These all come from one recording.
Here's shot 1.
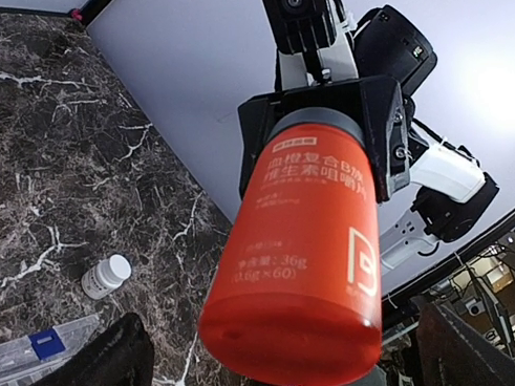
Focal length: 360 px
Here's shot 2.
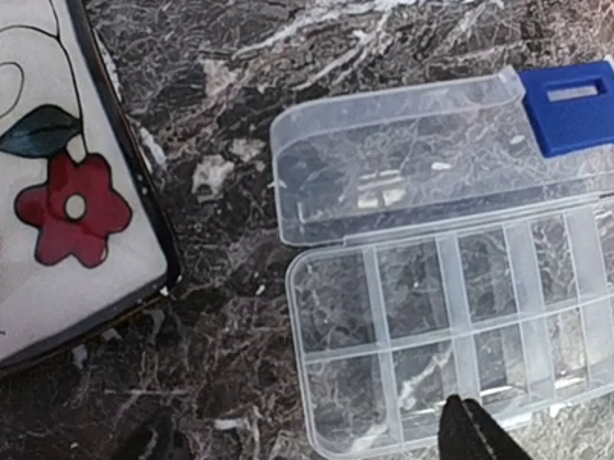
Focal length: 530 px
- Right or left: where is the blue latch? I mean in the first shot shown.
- Left.
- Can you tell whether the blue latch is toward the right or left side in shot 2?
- Right.
